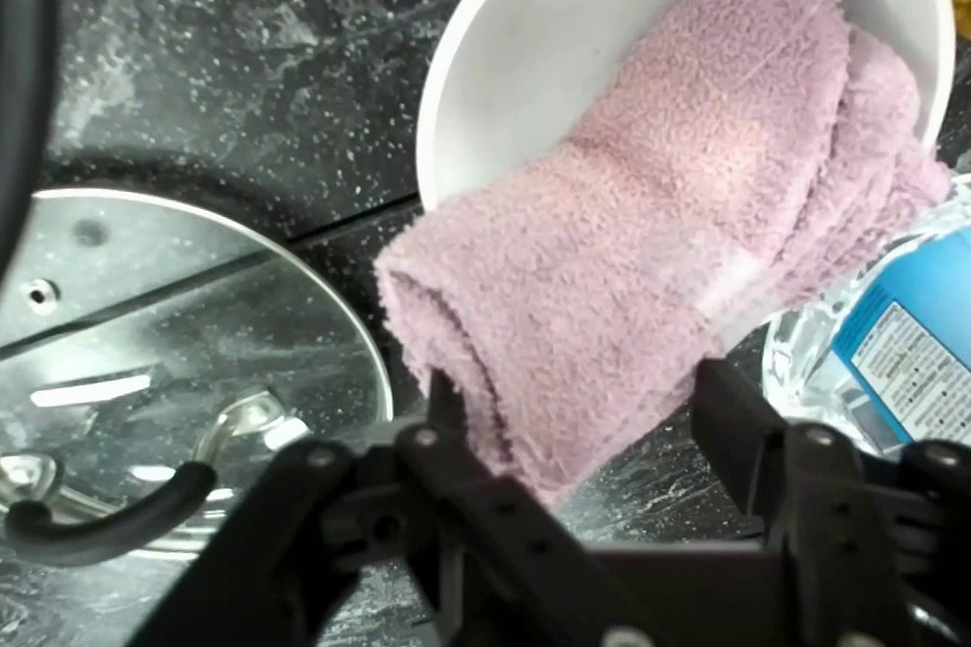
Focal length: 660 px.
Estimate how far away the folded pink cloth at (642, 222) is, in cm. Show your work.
Actual size ≈ 13.1 cm
Edge pixels: (423, 392), (884, 36)
Apparent size = √((884 - 423)² + (392 - 36)²) = 582 px
Depth = focal length × actual size / apparent size = 660 × 13.1 / 582 = 14.9 cm
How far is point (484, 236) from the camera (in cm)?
15.4
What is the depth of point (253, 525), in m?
0.10
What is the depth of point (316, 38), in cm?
18.1
